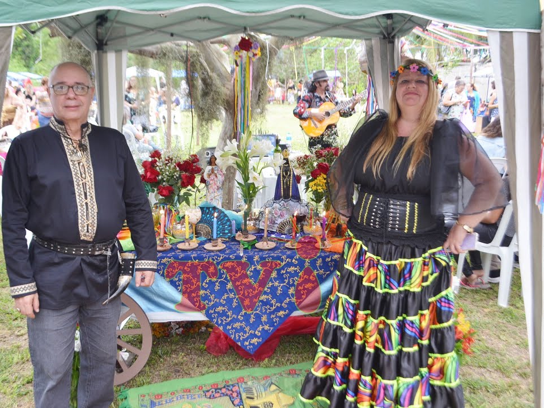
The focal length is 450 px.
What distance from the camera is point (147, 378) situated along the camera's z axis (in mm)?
2933

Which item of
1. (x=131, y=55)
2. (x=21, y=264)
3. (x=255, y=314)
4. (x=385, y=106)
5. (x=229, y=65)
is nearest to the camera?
(x=21, y=264)

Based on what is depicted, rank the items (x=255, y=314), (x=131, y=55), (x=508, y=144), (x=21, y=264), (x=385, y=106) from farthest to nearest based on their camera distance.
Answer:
(x=131, y=55) → (x=385, y=106) → (x=255, y=314) → (x=508, y=144) → (x=21, y=264)

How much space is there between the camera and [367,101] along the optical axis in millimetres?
4390

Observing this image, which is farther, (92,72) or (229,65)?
(229,65)

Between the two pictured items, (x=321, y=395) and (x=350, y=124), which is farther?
(x=350, y=124)

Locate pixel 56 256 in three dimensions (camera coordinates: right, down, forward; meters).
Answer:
(-0.93, 0.23, 1.91)

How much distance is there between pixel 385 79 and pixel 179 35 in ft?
6.13

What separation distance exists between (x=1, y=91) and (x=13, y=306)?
279 centimetres

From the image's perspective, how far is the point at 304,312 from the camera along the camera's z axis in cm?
295

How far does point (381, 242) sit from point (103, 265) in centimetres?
137

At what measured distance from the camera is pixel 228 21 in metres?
3.71

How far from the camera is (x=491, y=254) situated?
4.65 meters

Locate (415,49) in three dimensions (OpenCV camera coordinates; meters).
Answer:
(3.19, -3.47, 10.25)

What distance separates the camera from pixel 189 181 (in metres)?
3.07

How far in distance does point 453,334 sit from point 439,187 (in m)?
0.76

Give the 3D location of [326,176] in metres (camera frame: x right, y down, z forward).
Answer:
(0.38, -0.19, 3.18)

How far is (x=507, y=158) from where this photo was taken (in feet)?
7.61

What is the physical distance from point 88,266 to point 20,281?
271mm

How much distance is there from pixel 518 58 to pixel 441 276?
1.10m

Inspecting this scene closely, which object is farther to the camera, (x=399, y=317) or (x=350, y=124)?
(x=350, y=124)

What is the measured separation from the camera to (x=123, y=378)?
2805 millimetres

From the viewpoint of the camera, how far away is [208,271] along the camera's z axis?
2841 millimetres
